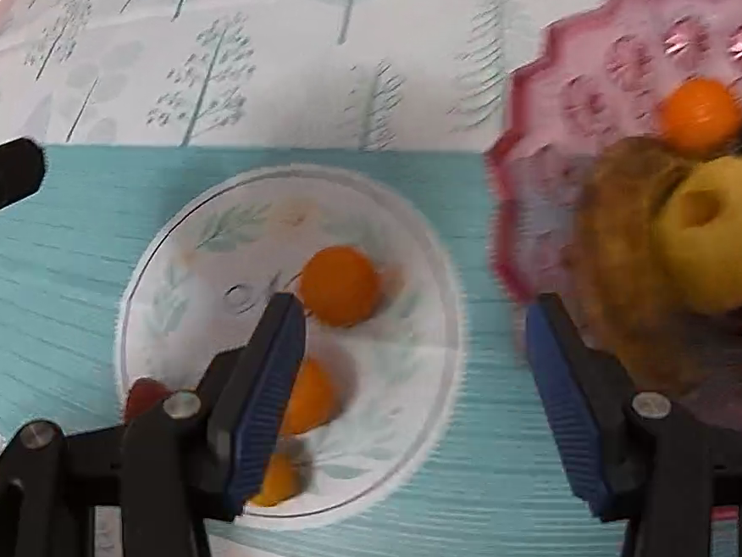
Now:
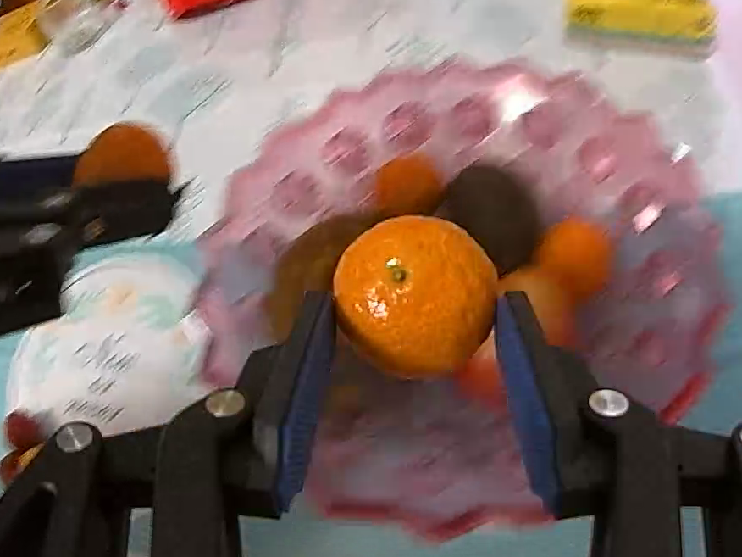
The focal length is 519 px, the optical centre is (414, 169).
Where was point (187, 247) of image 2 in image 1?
[388, 158]
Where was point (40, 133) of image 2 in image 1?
[139, 7]
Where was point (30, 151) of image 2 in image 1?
[129, 28]
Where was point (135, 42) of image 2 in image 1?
out of view
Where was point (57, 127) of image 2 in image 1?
[164, 0]
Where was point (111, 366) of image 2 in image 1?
hidden
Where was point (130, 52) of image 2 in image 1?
out of view
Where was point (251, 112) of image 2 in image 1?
out of view
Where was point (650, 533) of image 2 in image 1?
on the gripper
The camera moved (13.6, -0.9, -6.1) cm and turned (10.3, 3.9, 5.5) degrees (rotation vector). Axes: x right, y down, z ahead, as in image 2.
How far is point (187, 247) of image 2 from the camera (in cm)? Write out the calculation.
Match in image 1: (388, 158)
Lens distortion: too large to triangulate
Depth by eye ≈ 35.7 cm
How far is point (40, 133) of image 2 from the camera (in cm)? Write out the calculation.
Match in image 1: (139, 7)
Lens distortion: too large to triangulate
Depth by eye ≈ 48.7 cm
